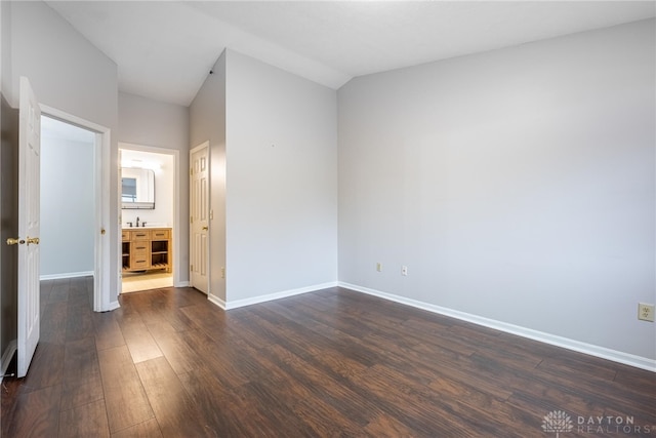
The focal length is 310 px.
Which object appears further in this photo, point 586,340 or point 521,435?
point 586,340

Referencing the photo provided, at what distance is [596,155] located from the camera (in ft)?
8.18

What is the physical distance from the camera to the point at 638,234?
2.34m

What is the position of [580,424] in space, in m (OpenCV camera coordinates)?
(1.39, 1.13, 1.70)

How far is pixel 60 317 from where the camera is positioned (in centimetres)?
335

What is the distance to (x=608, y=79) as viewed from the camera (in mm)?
2445

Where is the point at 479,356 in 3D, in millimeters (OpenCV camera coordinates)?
(1216, 1104, 2479)

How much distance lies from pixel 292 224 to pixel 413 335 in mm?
2122

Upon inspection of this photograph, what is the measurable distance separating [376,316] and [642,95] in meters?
2.92

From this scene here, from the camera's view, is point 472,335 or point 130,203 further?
point 130,203

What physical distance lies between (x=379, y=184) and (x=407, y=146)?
2.00ft

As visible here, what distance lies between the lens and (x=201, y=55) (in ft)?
12.1

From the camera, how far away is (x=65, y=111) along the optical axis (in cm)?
297

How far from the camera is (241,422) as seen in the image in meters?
1.69

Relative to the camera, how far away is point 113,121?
12.0 ft

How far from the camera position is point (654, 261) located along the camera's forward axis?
7.50ft

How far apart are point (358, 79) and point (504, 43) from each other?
1.95 meters

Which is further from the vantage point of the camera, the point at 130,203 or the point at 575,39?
the point at 130,203

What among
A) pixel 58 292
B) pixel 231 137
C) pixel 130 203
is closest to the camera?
pixel 231 137

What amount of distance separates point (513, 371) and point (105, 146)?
455cm

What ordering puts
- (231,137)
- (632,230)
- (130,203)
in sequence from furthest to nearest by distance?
(130,203), (231,137), (632,230)

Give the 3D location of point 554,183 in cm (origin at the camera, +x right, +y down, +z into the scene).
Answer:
(197, -31, 269)

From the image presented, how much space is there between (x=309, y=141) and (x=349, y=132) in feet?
2.02
